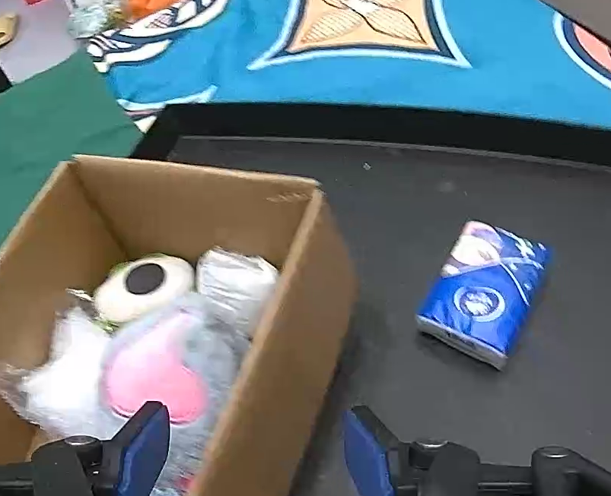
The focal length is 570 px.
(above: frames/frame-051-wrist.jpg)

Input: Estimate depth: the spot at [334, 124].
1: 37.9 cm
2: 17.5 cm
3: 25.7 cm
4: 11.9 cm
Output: 1
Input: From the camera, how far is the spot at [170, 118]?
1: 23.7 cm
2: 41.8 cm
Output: 2
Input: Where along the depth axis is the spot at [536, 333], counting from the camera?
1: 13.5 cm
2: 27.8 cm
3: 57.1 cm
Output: 2
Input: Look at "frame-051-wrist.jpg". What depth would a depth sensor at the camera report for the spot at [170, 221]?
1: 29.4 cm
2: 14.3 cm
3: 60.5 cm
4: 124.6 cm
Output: 1
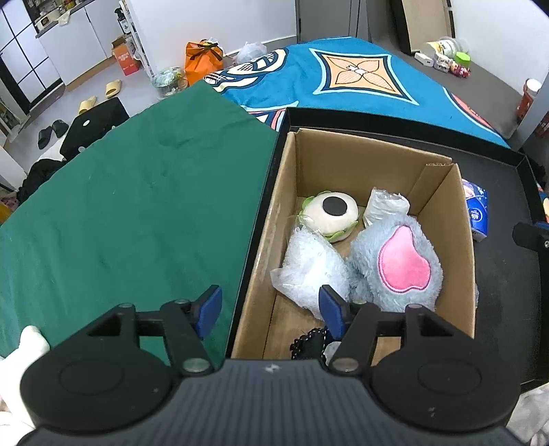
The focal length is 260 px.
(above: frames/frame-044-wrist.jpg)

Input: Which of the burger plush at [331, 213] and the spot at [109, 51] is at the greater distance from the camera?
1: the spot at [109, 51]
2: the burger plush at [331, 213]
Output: 1
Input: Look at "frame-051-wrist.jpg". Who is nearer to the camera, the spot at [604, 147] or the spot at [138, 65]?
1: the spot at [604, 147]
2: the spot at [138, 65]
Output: 1
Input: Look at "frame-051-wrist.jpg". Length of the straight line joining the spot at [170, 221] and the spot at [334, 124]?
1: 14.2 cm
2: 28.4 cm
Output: 1
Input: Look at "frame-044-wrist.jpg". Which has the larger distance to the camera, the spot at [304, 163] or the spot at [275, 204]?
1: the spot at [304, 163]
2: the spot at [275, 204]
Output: 1
